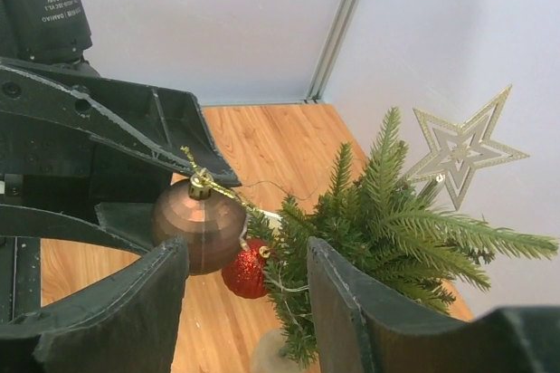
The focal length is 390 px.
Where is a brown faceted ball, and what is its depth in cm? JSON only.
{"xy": [206, 220], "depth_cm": 17.0}
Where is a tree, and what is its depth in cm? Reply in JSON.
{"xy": [420, 245], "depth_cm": 24.8}
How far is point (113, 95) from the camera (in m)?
0.22
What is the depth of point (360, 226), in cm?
32.0
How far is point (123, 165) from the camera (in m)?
0.23
